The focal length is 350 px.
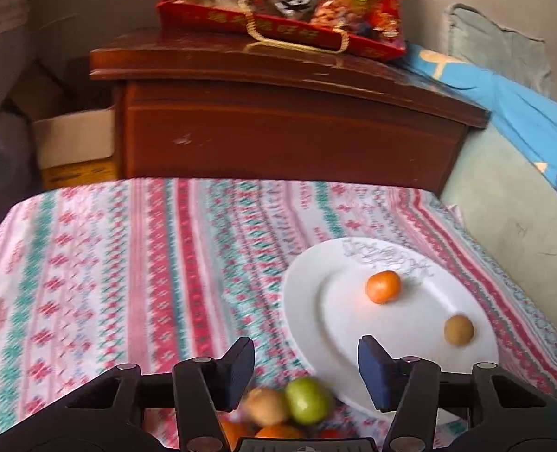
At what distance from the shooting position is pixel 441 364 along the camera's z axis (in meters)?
0.248

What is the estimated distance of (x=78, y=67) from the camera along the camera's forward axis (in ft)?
1.932

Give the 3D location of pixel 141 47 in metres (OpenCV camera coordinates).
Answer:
(-0.130, -0.170, 0.276)

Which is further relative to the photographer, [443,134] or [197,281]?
[443,134]

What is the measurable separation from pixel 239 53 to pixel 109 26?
484 millimetres

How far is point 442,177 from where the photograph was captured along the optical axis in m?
0.484

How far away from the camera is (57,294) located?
0.243m

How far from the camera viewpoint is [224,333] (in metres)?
0.246

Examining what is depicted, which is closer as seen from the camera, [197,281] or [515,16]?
[197,281]

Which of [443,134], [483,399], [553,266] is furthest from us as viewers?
[443,134]

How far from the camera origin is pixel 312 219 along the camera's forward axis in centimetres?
39.0

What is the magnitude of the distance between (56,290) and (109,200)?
0.375 ft

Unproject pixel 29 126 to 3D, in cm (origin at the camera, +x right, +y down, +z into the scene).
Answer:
(-35.9, -15.3, 38.9)

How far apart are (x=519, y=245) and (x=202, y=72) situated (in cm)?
42.6

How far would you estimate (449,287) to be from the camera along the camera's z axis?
0.322 meters

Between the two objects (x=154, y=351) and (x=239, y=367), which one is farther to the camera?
(x=154, y=351)

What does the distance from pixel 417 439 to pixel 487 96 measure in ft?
1.682

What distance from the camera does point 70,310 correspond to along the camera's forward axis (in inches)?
9.25

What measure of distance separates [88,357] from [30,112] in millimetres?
404

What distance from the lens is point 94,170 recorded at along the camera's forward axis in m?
0.456

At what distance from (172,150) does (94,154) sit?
6.89 inches

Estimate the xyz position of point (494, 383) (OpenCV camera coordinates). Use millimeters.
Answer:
(60, 43, 75)

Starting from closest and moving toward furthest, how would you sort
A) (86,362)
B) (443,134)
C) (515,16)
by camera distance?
(86,362), (443,134), (515,16)
